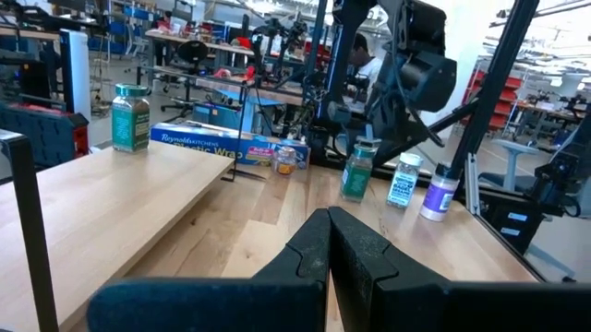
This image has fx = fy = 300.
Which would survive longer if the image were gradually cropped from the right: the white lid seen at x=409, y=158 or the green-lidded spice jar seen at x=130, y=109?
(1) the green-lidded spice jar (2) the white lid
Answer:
(1)
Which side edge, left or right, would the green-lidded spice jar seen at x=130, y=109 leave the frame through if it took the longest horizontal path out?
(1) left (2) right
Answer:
(2)
